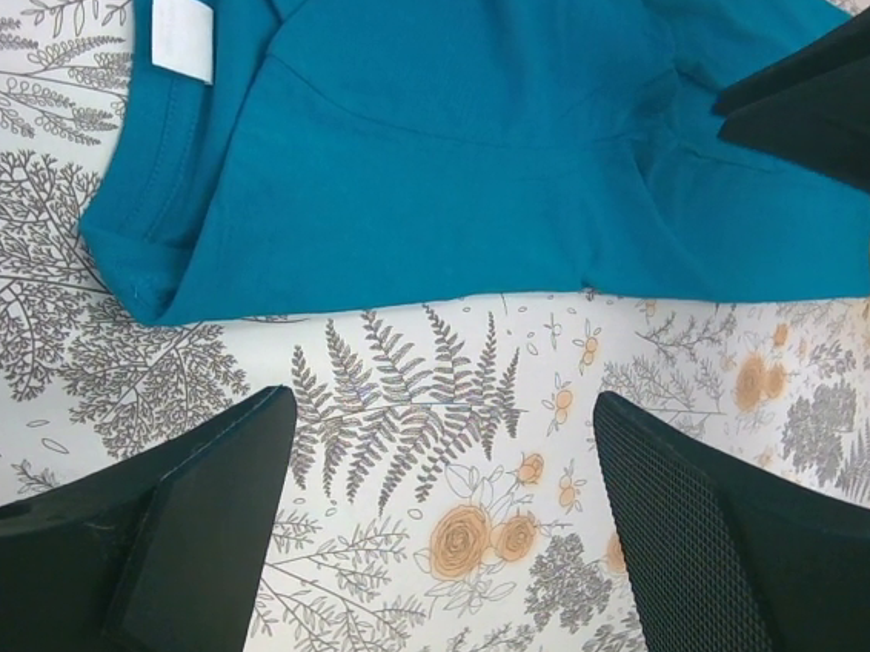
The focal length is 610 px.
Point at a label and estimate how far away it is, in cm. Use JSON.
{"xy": [182, 17], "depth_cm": 20.3}
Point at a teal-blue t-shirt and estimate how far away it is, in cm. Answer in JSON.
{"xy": [420, 128], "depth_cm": 26.5}
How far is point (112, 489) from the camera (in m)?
0.083
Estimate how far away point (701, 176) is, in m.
0.395
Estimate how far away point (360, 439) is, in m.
0.271
